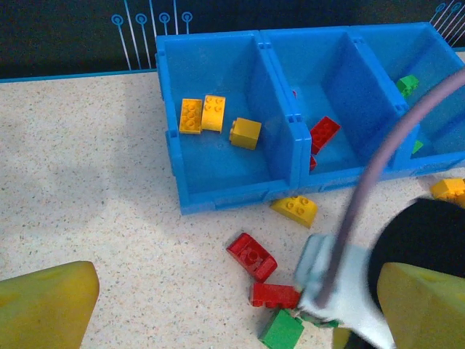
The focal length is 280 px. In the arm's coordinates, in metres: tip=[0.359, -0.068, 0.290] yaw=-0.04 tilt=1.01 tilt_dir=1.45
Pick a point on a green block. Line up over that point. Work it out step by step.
Green block: at (281, 334)
Where the gripper would land: (207, 322)
Error right in the picture ≈ 0.080 m
Error up in the picture ≈ -0.012 m
Picture right, in the arm's axes = (cos(yaw), sin(yaw)) = (cos(-0.04), sin(-0.04)) = (0.999, -0.040)
Picture up, in the arm's axes = (-sin(yaw), cos(yaw)) = (0.040, 0.999)
Move = error right × picture right + error up × picture up = 0.080 × (0.999, -0.040) + (-0.012) × (0.040, 0.999) = (0.079, -0.015) m
Target = tip + move = (0.359, -0.068) + (0.079, -0.015) = (0.438, -0.083) m
Length of the move = √(0.079² + (-0.015)²) = 0.080 m
Lined up before the move (within 0.02 m)? 0.080 ≥ 0.02, so no
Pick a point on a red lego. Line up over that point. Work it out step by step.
Red lego: at (256, 259)
Where the gripper would land: (207, 322)
Error right in the picture ≈ 0.055 m
Error up in the picture ≈ 0.069 m
Picture right, in the arm's axes = (cos(yaw), sin(yaw)) = (cos(-0.04), sin(-0.04)) = (0.999, -0.040)
Picture up, in the arm's axes = (-sin(yaw), cos(yaw)) = (0.040, 0.999)
Move = error right × picture right + error up × picture up = 0.055 × (0.999, -0.040) + 0.069 × (0.040, 0.999) = (0.058, 0.067) m
Target = tip + move = (0.359, -0.068) + (0.058, 0.067) = (0.417, -0.001) m
Length of the move = √(0.058² + 0.067²) = 0.089 m
Lined up before the move (within 0.02 m)? 0.089 ≥ 0.02, so no
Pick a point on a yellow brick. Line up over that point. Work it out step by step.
Yellow brick: at (213, 105)
Where the gripper would land: (207, 322)
Error right in the picture ≈ -0.008 m (measured in the arm's xy plane; from this camera angle, the point appears right of the landing spot)
Error up in the picture ≈ 0.295 m
Picture right, in the arm's axes = (cos(yaw), sin(yaw)) = (cos(-0.04), sin(-0.04)) = (0.999, -0.040)
Picture up, in the arm's axes = (-sin(yaw), cos(yaw)) = (0.040, 0.999)
Move = error right × picture right + error up × picture up = -0.008 × (0.999, -0.040) + 0.295 × (0.040, 0.999) = (0.004, 0.295) m
Target = tip + move = (0.359, -0.068) + (0.004, 0.295) = (0.363, 0.227) m
Length of the move = √(0.004² + 0.295²) = 0.295 m
Lined up before the move (within 0.02 m)? 0.295 ≥ 0.02, so no
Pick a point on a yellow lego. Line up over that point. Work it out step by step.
Yellow lego: at (298, 209)
Where the gripper would land: (207, 322)
Error right in the picture ≈ 0.117 m
Error up in the picture ≈ 0.140 m
Picture right, in the arm's axes = (cos(yaw), sin(yaw)) = (cos(-0.04), sin(-0.04)) = (0.999, -0.040)
Picture up, in the arm's axes = (-sin(yaw), cos(yaw)) = (0.040, 0.999)
Move = error right × picture right + error up × picture up = 0.117 × (0.999, -0.040) + 0.140 × (0.040, 0.999) = (0.122, 0.135) m
Target = tip + move = (0.359, -0.068) + (0.122, 0.135) = (0.481, 0.067) m
Length of the move = √(0.122² + 0.135²) = 0.182 m
Lined up before the move (within 0.02 m)? 0.182 ≥ 0.02, so no
